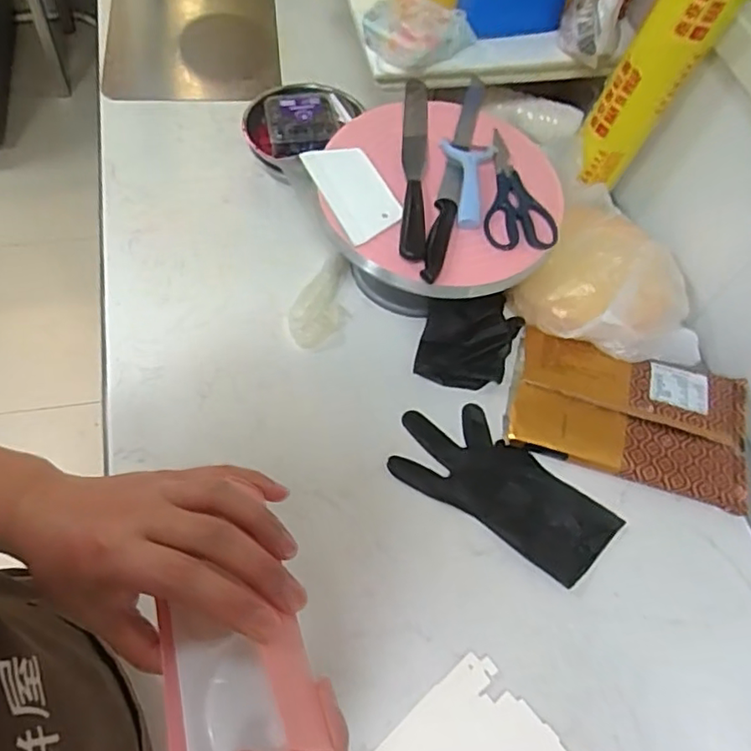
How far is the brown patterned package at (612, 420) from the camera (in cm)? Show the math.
Edge pixels: (510, 388), (745, 447)
Real span parallel to the image plane ~ 29.3 cm
Span in pixels = sqrt((745 - 510)**2 + (447 - 388)**2) = 242 px
Focal length ~ 590 px
Distance from the camera = focal length * real span / span in pixels = 590 * 29.3 / 242 = 71.4 cm
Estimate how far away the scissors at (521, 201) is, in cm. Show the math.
Edge pixels: (493, 139), (557, 240)
Real span parallel to the image plane ~ 14.3 cm
Span in pixels = sqrt((557 - 493)**2 + (240 - 139)**2) = 120 px
Distance from the camera = focal length * real span / span in pixels = 590 * 14.3 / 120 = 70.3 cm
